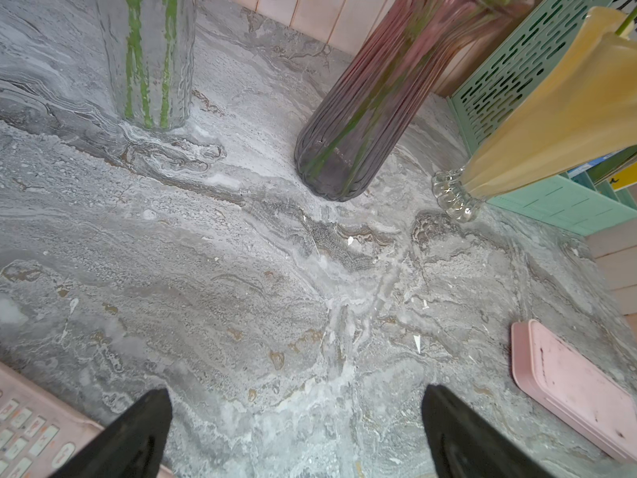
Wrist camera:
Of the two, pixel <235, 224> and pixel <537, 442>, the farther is pixel <537, 442>.
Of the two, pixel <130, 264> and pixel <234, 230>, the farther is pixel <234, 230>.
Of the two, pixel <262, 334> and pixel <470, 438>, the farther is pixel <262, 334>.
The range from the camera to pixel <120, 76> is 22 cm.
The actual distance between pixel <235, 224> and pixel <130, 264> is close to 10 cm.
